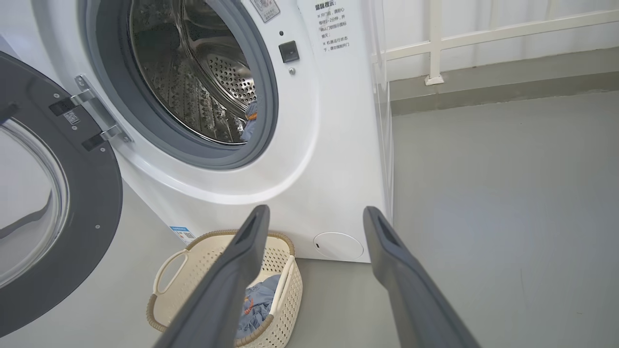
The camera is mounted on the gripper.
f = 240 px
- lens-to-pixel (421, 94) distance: 945 mm
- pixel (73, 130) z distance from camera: 397 mm
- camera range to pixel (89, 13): 323 mm
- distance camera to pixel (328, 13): 241 mm
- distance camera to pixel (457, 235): 528 mm
